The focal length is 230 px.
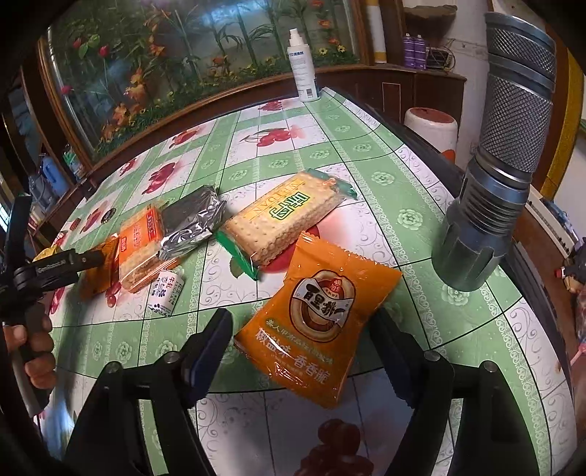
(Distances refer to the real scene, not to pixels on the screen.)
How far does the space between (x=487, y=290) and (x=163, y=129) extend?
135.7cm

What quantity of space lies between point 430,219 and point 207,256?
0.601 feet

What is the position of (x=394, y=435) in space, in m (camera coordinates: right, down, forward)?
(0.047, 0.091, 0.077)

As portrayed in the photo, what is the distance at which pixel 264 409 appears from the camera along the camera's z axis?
9.9cm

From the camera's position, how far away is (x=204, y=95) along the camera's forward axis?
89.5 cm

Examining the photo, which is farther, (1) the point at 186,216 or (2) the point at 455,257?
(1) the point at 186,216

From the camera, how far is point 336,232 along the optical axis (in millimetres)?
164

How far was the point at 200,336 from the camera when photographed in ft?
0.28

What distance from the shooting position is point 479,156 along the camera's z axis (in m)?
0.07

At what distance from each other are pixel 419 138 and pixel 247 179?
21.5cm

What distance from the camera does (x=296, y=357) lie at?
9.9 centimetres

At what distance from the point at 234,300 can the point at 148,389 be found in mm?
91

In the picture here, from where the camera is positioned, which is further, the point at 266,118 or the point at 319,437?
the point at 266,118

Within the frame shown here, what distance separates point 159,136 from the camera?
93.4 centimetres

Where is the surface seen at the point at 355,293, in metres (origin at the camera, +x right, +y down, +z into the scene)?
(0.028, 0.021, 0.110)

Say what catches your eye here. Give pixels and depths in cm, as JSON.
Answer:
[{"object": "orange snack bag", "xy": [322, 315], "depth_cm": 10.7}]

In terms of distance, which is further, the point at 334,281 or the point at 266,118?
the point at 266,118

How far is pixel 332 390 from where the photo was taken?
0.295 ft
